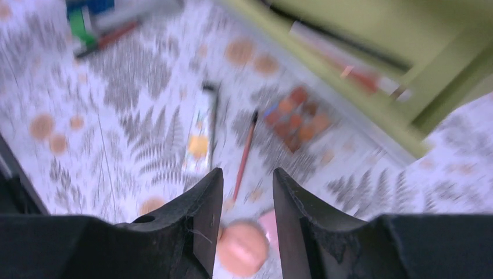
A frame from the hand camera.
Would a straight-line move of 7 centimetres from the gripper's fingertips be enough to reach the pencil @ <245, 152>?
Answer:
no
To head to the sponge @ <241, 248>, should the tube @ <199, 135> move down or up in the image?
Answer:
down
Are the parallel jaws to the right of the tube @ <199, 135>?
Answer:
yes
